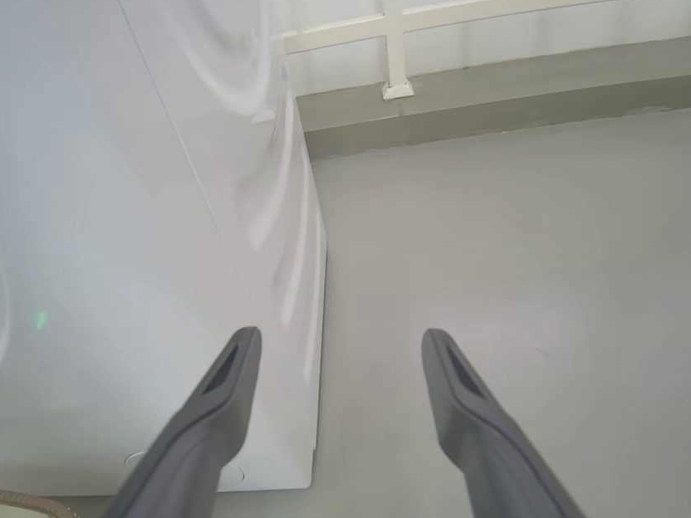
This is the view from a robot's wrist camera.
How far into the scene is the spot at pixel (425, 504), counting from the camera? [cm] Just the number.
38.7
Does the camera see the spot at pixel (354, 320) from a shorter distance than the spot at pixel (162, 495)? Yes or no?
No
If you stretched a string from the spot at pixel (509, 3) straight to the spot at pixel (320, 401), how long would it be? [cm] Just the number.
95.4
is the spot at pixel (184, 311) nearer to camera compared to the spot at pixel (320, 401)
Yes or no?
Yes
